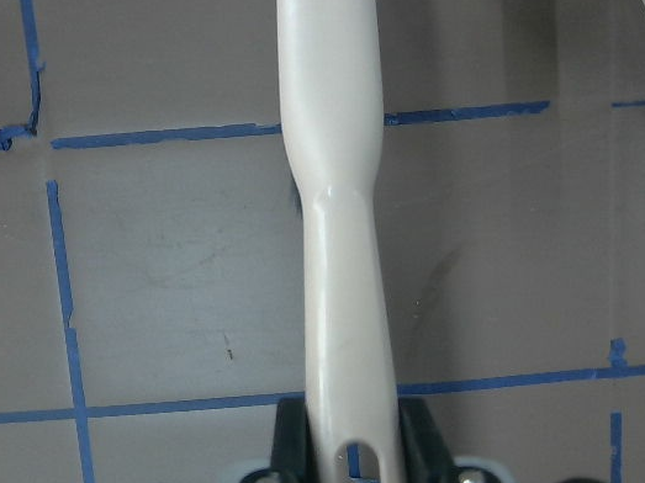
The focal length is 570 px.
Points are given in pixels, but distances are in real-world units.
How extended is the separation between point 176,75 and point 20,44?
0.130 m

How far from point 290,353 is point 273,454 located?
0.382 meters

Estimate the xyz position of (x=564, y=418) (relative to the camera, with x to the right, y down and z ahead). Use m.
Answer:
(0.218, 0.160, 0.526)

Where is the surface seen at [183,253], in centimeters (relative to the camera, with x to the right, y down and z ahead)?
(-12.0, 1.0, 49.0)

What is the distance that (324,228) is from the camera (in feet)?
0.533

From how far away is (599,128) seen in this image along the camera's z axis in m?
0.488

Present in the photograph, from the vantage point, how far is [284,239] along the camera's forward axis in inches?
19.36

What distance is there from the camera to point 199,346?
0.503 meters

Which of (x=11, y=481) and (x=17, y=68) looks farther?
(x=11, y=481)

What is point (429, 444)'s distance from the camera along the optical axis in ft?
0.435

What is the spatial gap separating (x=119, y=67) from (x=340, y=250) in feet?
1.247

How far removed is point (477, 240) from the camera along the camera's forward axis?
49.8 centimetres

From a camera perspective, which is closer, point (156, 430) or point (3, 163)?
point (3, 163)

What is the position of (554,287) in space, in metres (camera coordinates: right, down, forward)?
(0.203, 0.040, 0.507)

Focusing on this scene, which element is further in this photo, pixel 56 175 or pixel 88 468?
pixel 88 468

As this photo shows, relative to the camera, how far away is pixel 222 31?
463 millimetres

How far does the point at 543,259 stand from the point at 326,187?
0.389 m

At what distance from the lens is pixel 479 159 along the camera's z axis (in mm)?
487

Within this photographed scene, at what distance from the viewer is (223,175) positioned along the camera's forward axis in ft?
1.579

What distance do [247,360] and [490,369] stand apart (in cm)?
21.6

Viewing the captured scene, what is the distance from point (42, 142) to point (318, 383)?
415 mm
